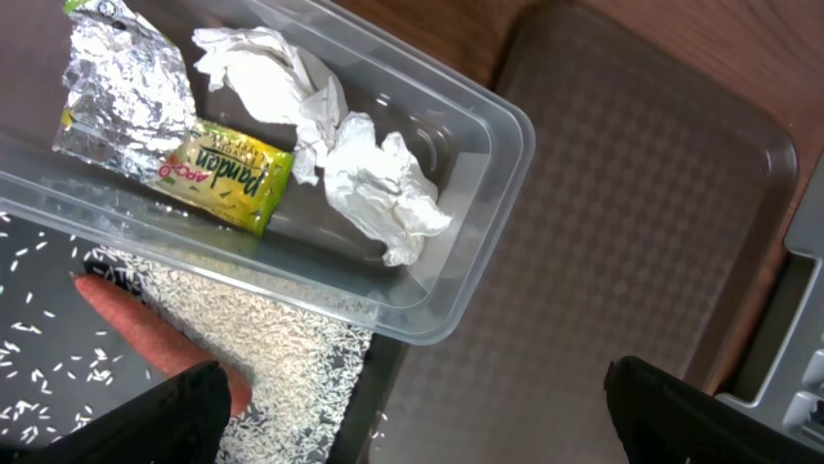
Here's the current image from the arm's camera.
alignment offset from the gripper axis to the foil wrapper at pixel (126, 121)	16.6 cm to the left, 2.4 cm up
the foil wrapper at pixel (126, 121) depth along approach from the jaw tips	17.2 cm
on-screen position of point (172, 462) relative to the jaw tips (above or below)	below
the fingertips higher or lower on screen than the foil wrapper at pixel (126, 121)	lower
